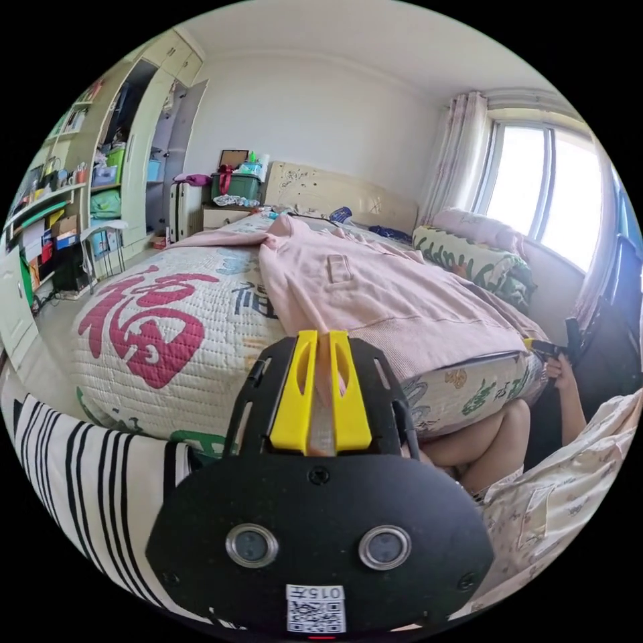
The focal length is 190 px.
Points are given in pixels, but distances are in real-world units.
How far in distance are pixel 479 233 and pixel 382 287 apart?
146.5cm

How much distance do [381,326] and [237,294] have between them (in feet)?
0.68

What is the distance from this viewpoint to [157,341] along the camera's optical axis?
0.16 meters

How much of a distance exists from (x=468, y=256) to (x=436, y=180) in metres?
1.76

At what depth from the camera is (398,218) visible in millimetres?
2469

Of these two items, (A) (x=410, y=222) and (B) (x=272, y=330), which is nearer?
(B) (x=272, y=330)

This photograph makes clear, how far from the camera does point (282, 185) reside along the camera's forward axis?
199.0cm

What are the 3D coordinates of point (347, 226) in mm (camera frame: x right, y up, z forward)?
(275, 1176, 1972)

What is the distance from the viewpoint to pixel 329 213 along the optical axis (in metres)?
2.26

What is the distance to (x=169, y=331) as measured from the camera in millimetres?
170

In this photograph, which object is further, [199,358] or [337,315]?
[337,315]

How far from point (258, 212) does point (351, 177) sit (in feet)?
4.87

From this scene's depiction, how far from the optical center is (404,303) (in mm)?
290

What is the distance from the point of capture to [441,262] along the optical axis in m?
1.33

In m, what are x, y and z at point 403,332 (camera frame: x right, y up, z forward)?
(0.108, -0.005, 0.240)

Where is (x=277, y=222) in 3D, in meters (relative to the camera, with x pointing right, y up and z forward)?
(-0.166, 0.384, 0.611)

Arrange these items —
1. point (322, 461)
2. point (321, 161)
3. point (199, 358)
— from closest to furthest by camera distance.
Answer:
point (322, 461), point (199, 358), point (321, 161)

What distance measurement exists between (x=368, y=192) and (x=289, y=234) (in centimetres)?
241.7

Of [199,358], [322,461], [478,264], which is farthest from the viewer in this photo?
[478,264]

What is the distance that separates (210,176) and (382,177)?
7.656ft

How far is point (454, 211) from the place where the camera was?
1.32 m

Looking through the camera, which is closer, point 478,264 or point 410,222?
point 478,264

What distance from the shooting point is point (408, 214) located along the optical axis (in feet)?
8.08
